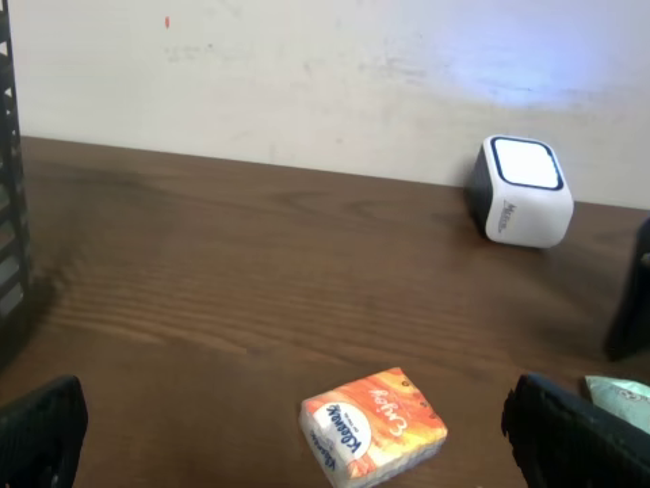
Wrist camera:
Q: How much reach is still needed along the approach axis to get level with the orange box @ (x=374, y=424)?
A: About 10.3 cm.
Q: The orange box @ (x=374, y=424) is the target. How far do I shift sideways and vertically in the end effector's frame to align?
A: Shift 4.6 cm right and 12.3 cm down.
